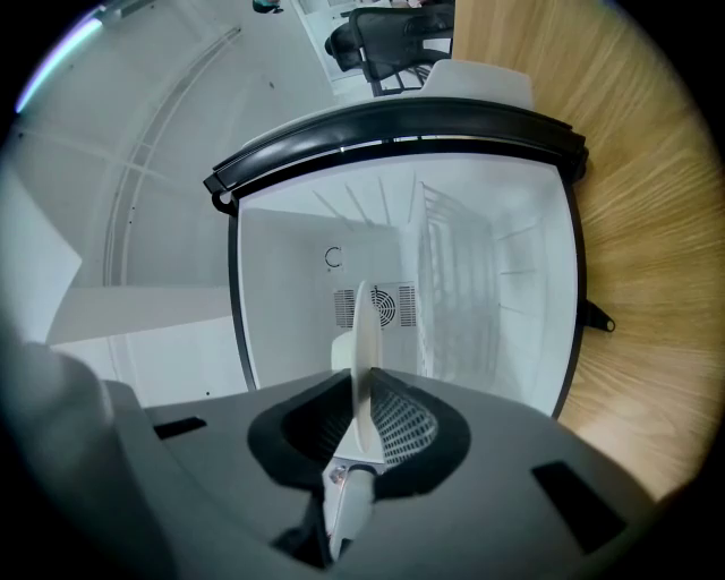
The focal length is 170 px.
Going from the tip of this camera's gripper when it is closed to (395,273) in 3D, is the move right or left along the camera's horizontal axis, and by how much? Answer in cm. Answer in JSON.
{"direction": "right", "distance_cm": 7.4}

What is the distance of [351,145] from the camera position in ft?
0.444

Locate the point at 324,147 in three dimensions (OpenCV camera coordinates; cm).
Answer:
(-3.7, -13.5, 13.5)

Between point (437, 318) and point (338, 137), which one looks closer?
point (338, 137)

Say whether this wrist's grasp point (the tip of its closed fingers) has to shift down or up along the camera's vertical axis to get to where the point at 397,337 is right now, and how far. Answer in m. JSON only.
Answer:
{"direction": "down", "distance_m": 0.050}

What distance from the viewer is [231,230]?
0.191m

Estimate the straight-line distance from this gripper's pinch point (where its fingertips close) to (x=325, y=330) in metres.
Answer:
0.290

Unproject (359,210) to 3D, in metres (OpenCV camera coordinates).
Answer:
(-0.005, -0.120, 0.247)

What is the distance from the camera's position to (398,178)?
168 mm

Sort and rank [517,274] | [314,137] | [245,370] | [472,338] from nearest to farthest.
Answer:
[314,137] < [245,370] < [517,274] < [472,338]

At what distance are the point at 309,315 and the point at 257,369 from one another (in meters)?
0.149

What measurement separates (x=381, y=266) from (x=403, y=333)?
148 mm

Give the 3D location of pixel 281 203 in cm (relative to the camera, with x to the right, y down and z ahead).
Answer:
(-10.6, -11.1, 19.7)

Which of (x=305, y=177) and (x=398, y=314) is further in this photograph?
(x=398, y=314)

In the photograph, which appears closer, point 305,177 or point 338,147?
point 338,147

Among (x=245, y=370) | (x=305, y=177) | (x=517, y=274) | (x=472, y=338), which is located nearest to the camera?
(x=305, y=177)

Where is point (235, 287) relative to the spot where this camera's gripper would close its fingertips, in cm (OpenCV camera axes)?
(-15.9, -5.5, 8.6)

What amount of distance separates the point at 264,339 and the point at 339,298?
0.185m

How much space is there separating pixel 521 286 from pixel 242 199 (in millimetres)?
434

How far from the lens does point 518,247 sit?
0.711 feet

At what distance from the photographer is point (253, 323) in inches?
7.94

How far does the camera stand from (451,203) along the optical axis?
0.224 meters

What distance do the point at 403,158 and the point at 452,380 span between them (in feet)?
1.362

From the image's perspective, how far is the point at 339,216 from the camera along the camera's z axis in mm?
264

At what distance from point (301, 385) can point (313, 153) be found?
0.195 meters

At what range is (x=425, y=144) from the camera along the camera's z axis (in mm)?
134

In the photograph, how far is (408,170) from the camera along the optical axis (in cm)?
15.3
